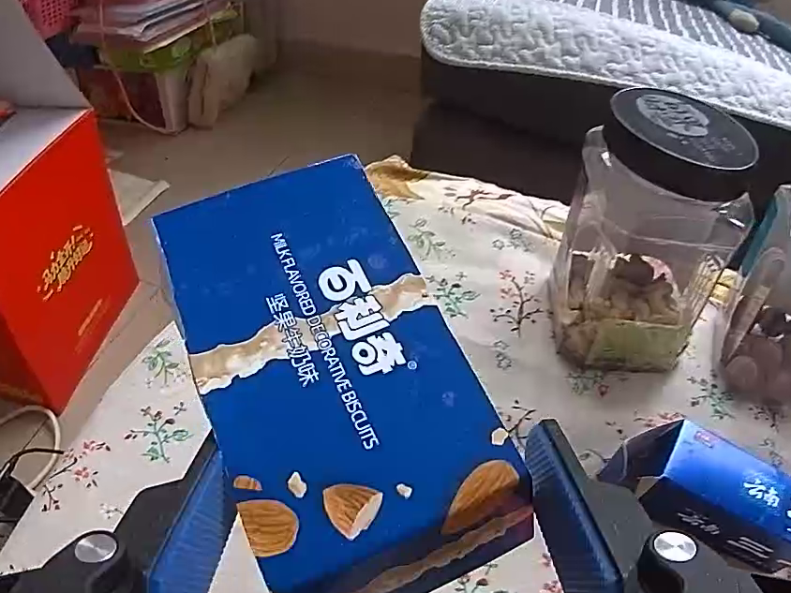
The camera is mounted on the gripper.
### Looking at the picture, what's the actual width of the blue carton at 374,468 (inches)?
about 2.1 in

